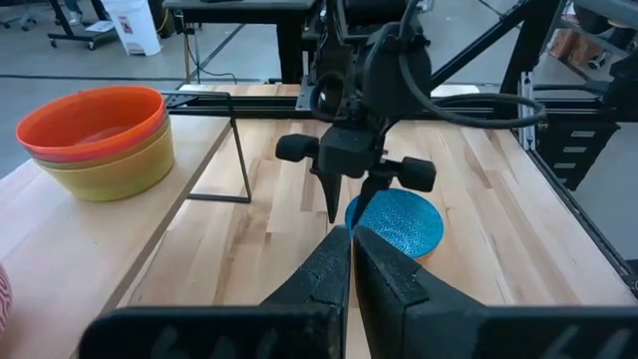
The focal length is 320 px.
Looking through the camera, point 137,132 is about 27.0 centimetres away.
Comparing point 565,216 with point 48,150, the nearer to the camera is point 48,150.
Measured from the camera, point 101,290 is 22.8 centimetres away.
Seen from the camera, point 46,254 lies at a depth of 25.2 centimetres.
